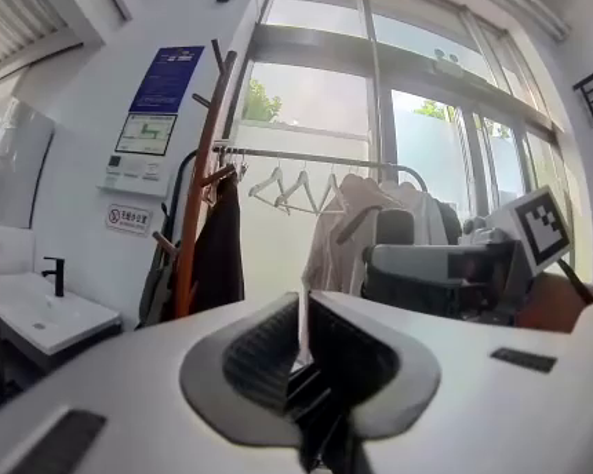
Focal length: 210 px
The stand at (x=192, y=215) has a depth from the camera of 43 cm.
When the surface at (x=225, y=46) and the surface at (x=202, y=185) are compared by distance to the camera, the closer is the surface at (x=202, y=185).
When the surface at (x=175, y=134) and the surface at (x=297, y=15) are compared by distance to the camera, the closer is the surface at (x=175, y=134).
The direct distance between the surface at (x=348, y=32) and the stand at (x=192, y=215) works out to 192 cm.
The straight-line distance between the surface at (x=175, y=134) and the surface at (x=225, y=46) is 58 cm.
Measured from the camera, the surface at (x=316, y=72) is 121 cm away.
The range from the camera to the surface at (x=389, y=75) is 118 cm.
